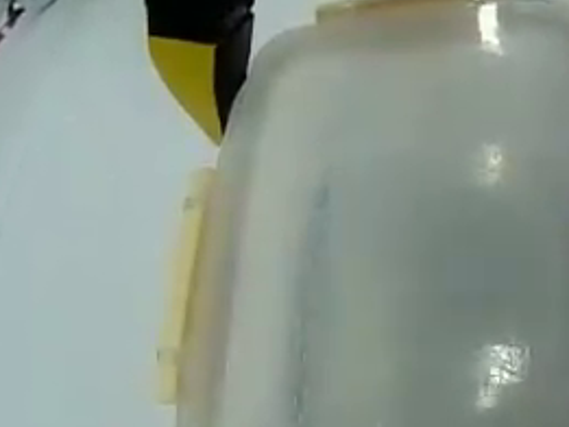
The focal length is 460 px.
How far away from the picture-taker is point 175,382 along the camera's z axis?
10.2cm

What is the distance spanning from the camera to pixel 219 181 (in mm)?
124

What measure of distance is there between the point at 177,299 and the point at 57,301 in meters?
0.189

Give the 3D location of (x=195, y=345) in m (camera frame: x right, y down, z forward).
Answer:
(-0.022, 0.029, 0.104)

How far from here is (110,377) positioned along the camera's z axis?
212mm

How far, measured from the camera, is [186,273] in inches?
4.43

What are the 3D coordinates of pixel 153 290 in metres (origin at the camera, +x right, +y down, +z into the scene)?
(-0.066, 0.034, 0.220)

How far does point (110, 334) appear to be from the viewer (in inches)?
8.78

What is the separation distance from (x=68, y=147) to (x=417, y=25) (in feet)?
0.956

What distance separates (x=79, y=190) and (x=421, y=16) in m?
0.248

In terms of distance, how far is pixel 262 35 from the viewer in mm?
278

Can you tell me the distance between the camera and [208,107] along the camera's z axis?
5.15 inches

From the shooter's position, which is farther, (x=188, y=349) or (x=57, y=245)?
(x=57, y=245)

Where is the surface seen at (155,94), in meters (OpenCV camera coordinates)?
(-0.091, -0.081, 0.300)

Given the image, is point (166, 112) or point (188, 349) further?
point (166, 112)

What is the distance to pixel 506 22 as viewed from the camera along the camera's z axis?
0.389 feet

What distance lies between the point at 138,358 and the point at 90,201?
11.9 centimetres

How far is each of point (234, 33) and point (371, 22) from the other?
0.044 metres

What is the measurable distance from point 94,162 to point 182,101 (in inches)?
7.77

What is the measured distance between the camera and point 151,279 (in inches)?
8.82
